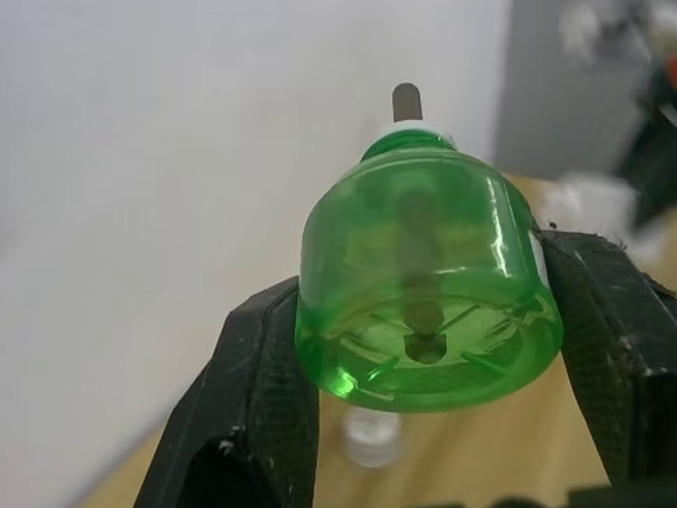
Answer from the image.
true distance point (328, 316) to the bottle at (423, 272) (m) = 0.015
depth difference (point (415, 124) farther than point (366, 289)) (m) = 0.035
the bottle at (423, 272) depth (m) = 0.078
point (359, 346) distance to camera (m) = 0.085
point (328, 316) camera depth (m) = 0.081
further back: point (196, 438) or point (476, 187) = point (476, 187)
